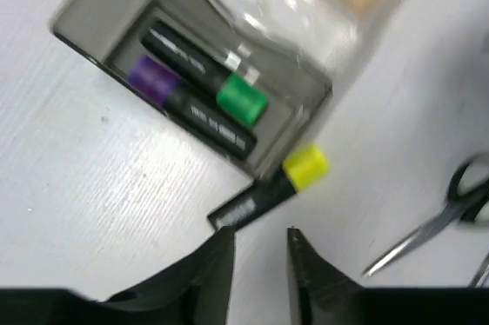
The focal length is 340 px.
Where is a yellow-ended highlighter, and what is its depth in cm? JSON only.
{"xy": [278, 186], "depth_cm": 26.8}
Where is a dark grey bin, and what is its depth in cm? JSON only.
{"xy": [82, 24], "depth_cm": 21.8}
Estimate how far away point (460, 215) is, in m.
0.30
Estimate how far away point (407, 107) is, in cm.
29.3
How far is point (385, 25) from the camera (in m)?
0.29
